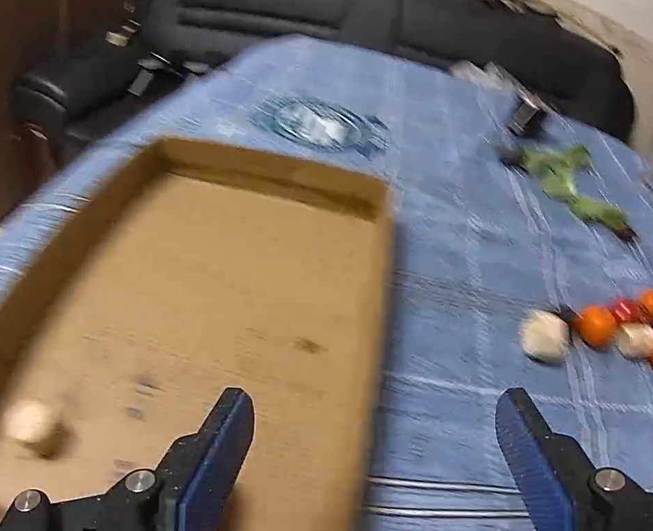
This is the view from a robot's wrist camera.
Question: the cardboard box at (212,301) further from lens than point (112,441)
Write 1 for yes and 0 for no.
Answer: 1

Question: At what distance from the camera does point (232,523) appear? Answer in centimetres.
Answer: Approximately 16.4 cm.

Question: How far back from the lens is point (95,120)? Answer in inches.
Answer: Approximately 43.4 in.

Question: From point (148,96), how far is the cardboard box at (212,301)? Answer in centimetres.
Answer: Approximately 123.0 cm.

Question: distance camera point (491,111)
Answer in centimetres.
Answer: Approximately 59.1 cm.

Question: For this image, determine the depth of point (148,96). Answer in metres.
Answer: Approximately 1.217 m.

